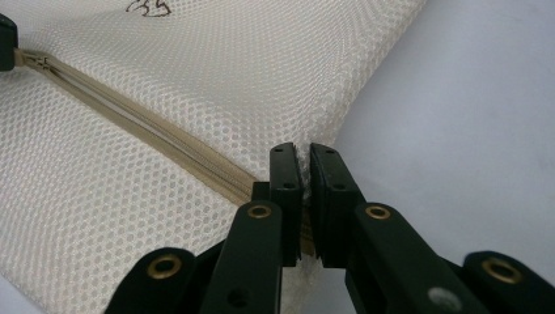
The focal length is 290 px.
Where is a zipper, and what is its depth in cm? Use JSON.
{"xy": [199, 160], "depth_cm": 12.1}
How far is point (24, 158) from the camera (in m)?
0.14
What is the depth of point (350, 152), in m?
0.15
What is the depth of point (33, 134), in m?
0.15
